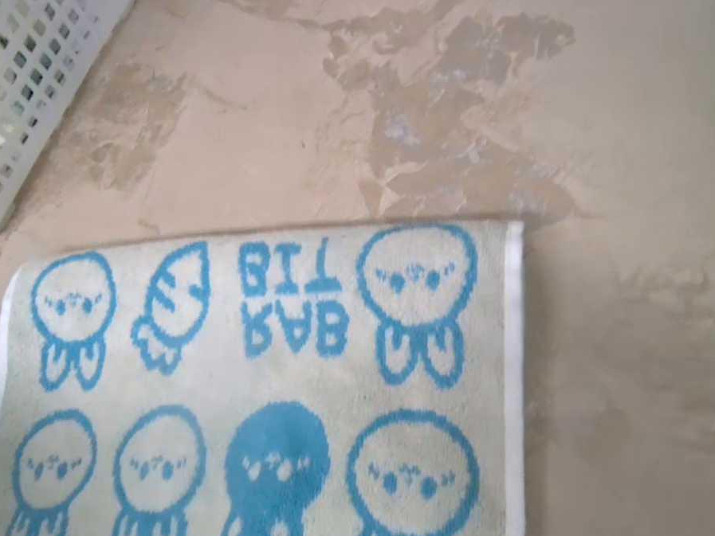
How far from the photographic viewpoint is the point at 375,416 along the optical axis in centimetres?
21.6

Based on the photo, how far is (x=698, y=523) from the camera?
6.57 inches

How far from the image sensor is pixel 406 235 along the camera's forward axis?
23.8 centimetres

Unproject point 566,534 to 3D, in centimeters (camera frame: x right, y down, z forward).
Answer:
(7.3, 8.7, 17.8)

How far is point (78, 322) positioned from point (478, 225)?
0.667ft

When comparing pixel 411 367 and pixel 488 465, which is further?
pixel 411 367

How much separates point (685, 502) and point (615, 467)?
23mm

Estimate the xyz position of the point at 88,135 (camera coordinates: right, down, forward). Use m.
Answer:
(-0.167, -0.075, 0.348)

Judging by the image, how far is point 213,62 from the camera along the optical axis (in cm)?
33.5

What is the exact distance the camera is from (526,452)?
0.19 meters

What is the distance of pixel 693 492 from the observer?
171 millimetres

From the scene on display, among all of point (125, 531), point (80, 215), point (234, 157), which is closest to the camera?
point (125, 531)

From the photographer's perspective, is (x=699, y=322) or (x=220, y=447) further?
(x=220, y=447)

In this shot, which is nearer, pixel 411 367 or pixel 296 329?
pixel 411 367

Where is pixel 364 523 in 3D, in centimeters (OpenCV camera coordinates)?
(0.3, 9.3, 20.0)

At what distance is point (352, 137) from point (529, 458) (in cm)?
16.7

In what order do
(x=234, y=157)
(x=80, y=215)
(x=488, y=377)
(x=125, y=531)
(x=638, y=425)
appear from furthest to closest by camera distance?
1. (x=80, y=215)
2. (x=234, y=157)
3. (x=125, y=531)
4. (x=488, y=377)
5. (x=638, y=425)

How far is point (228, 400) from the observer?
0.24 meters

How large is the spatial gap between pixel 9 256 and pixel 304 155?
0.630 feet

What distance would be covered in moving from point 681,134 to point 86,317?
28.4cm

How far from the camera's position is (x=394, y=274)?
9.16 inches

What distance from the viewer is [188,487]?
8.98 inches

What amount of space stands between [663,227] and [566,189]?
0.132 feet
